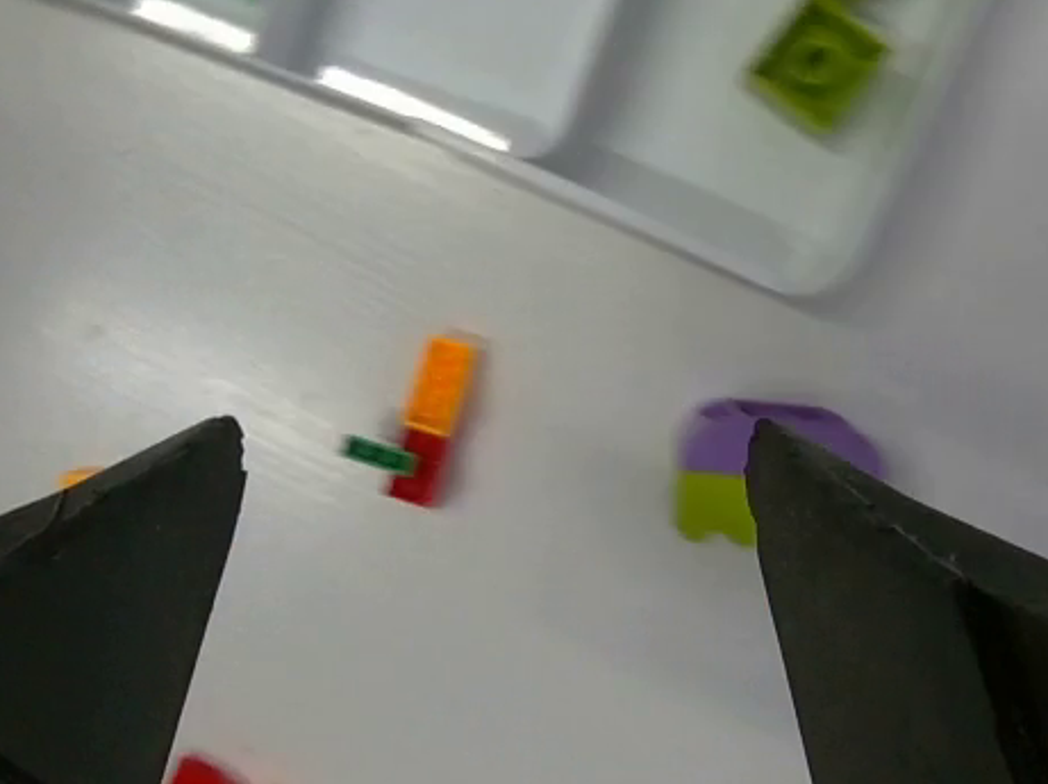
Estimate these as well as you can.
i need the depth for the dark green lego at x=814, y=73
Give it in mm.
274 mm
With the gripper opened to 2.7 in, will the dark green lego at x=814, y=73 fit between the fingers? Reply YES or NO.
YES
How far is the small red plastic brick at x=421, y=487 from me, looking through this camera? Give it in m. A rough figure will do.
0.30 m
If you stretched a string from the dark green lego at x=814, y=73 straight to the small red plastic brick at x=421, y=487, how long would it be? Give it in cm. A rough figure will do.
18 cm
